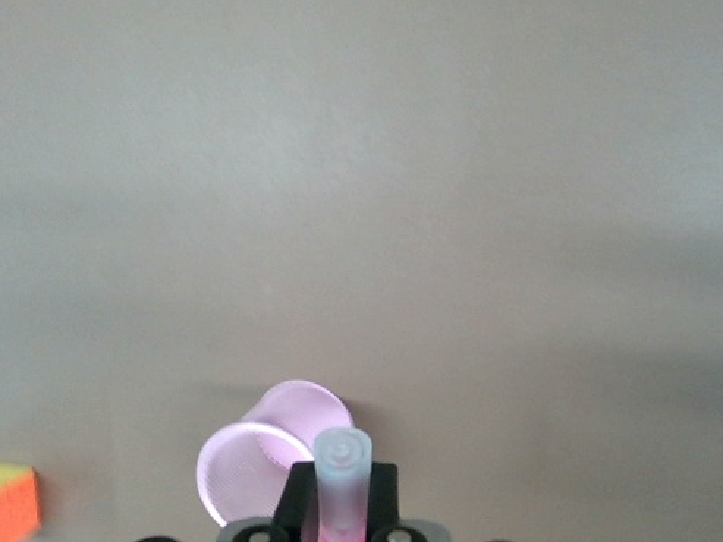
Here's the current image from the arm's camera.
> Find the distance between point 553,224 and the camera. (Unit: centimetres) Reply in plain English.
Along the camera's viewing axis, point 553,224 is 40.5 cm out.
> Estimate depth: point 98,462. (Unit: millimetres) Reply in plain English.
Point 98,462 appears at a camera distance of 514 mm.
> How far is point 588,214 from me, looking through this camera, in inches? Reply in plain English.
Point 588,214 has a depth from the camera of 15.7 in.
